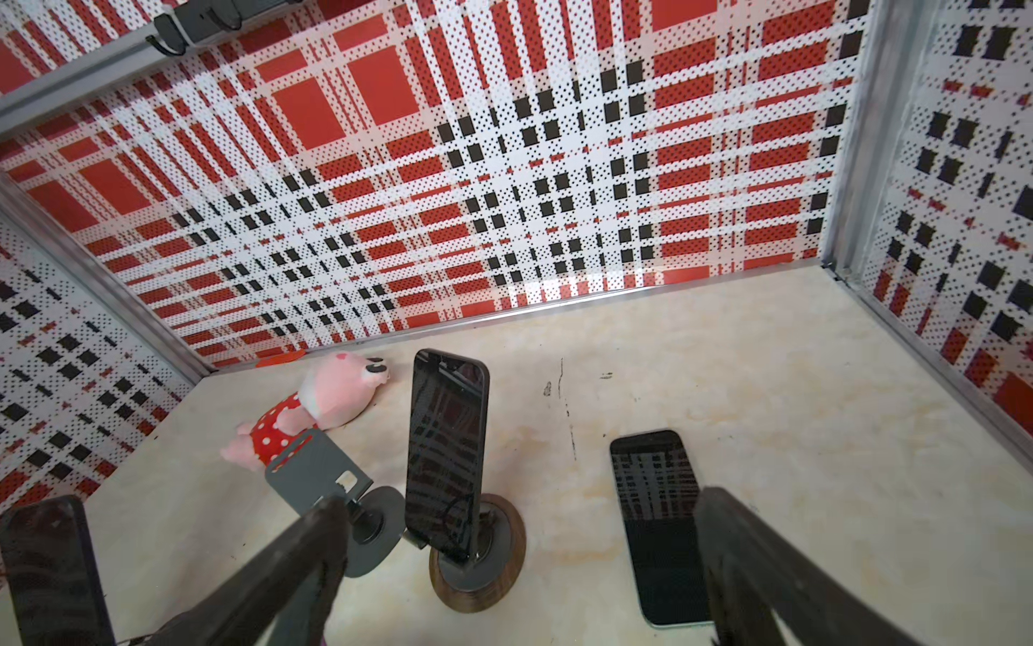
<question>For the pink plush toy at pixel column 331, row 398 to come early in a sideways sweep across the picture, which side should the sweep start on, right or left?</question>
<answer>left</answer>
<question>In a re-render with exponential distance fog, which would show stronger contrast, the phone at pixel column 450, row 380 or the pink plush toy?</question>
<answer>the phone</answer>
